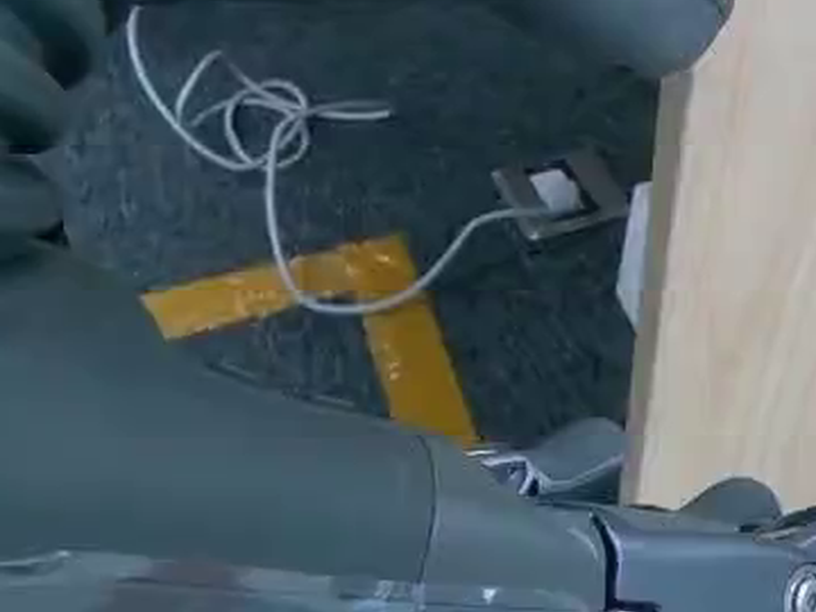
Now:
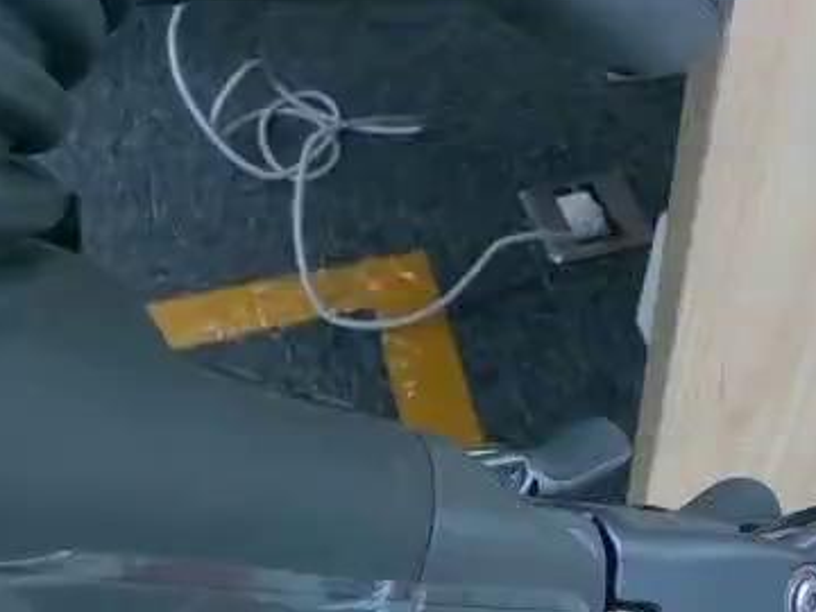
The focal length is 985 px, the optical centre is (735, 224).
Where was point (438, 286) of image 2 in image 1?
[416, 268]
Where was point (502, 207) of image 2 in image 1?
[475, 187]
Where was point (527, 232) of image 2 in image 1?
[501, 210]
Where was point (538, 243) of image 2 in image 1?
[513, 221]
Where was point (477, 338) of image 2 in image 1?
[458, 317]
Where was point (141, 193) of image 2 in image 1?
[109, 189]
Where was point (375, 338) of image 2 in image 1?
[356, 322]
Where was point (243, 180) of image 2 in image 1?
[213, 171]
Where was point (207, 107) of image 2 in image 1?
[171, 100]
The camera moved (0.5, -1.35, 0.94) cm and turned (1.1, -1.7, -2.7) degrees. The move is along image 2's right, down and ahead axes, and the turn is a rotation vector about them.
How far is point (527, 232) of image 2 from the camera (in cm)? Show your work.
Match in image 1: (501, 210)
Lens distortion: small
Without the rotation = (501, 210) rotated by (-1.1, 1.7, 2.7) degrees = (532, 219)
Shift in y = 219 - 232 = -13 px
Pixels from centre = 219 - 224 = -5 px
Depth = (focal length * move down - pixels from centre * move ahead) / shift = (985 * (-1.35) - (-5) * 0.94) / (-13) = (-1329.75 - (-4.7)) / (-13) = -1325.05 / (-13) = 101.9 cm
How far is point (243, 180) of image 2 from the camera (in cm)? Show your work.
Match in image 1: (213, 171)
Lens distortion: small
Without the rotation = (213, 171) rotated by (-1.1, 1.7, 2.7) degrees = (253, 167)
Shift in y = 167 - 180 = -13 px
Pixels from centre = 167 - 224 = -57 px
Depth = (focal length * move down - pixels from centre * move ahead) / shift = (985 * (-1.35) - (-57) * 0.94) / (-13) = (-1329.75 - (-53.58)) / (-13) = -1276.17 / (-13) = 98.2 cm
